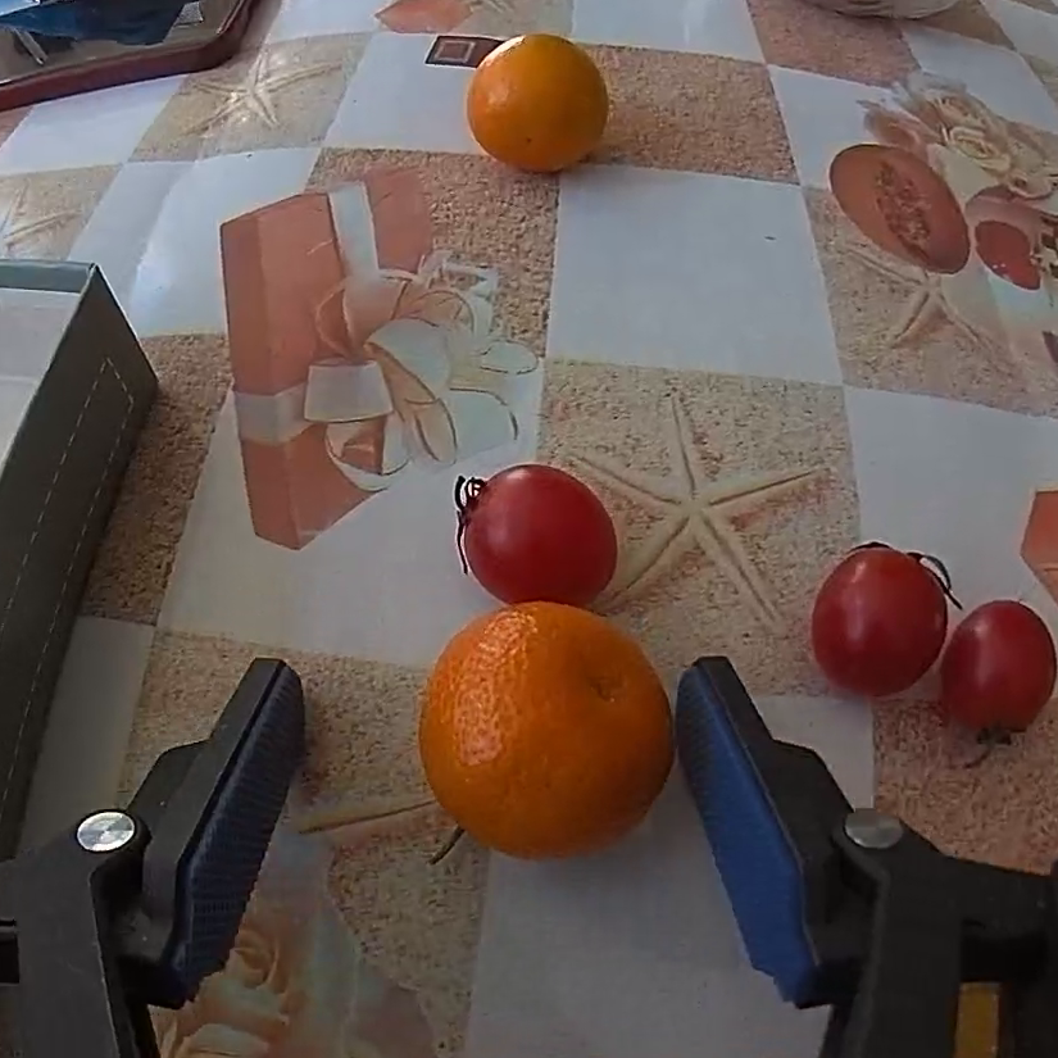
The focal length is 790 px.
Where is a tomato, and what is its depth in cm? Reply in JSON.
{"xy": [537, 535], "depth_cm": 11.8}
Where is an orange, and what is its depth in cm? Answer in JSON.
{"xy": [544, 729], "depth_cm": 9.3}
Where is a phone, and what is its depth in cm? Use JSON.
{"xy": [76, 45], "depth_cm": 22.9}
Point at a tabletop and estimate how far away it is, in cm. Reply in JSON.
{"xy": [662, 295], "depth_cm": 16.4}
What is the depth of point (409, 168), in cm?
18.8
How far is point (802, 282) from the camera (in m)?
0.166
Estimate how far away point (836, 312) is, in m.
0.162
